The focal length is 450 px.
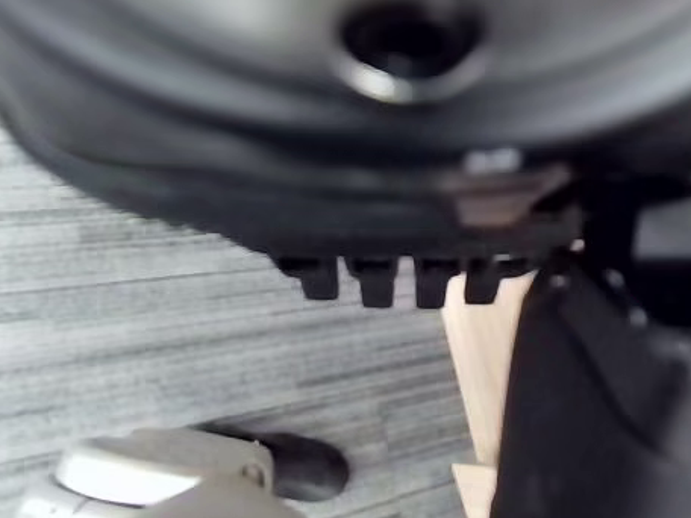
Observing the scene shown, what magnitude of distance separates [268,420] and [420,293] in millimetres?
464

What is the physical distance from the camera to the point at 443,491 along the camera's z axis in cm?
53.2

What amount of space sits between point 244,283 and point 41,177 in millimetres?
255

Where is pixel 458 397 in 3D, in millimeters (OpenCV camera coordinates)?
(152, 188, 577)

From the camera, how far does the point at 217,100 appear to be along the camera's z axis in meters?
0.047

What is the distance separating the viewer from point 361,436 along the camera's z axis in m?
0.541

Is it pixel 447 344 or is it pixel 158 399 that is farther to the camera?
pixel 447 344

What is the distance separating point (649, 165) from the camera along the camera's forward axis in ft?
0.153

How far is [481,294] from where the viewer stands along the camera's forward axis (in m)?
0.115

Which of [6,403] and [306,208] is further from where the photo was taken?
[6,403]

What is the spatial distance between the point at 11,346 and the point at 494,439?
1.825 ft

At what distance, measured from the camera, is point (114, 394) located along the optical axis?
1.705 feet

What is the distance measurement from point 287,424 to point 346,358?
10.8 cm

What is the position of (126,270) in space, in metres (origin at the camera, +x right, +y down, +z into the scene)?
(-0.251, 0.017, 0.570)

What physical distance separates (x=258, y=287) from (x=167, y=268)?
4.12 inches

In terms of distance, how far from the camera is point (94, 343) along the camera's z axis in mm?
536

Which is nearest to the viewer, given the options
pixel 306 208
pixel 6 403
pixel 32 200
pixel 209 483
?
pixel 306 208

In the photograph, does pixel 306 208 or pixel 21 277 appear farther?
pixel 21 277

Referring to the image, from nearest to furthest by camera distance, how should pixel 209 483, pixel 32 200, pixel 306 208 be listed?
pixel 306 208, pixel 209 483, pixel 32 200

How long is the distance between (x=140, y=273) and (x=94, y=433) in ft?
0.601

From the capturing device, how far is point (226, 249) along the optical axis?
59.7 centimetres

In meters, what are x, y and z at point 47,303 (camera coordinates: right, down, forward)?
(-0.323, 0.053, 0.544)

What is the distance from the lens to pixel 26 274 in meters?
0.553
